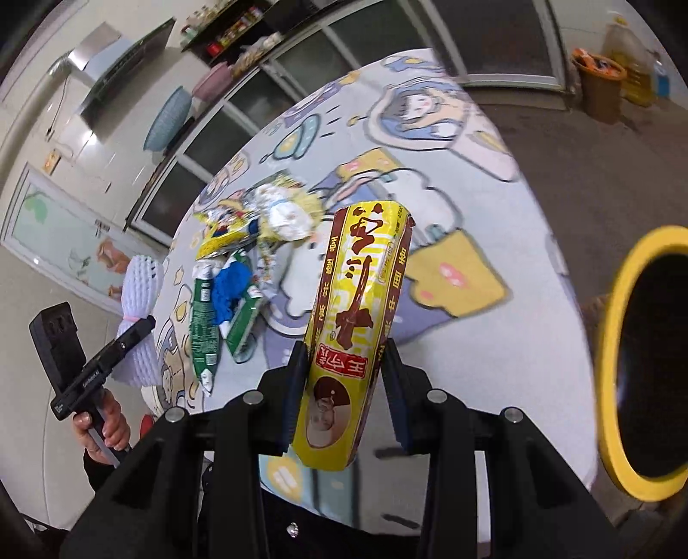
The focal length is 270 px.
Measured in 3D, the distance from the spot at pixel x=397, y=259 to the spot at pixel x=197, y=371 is 302 millimeters.
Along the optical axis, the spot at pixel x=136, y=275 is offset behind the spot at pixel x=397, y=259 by 112 millimeters.
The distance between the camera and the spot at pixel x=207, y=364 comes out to 292 millimeters.
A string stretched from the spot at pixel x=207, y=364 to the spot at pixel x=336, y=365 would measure 266 millimeters.
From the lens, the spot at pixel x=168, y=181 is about 1285 millimeters away.
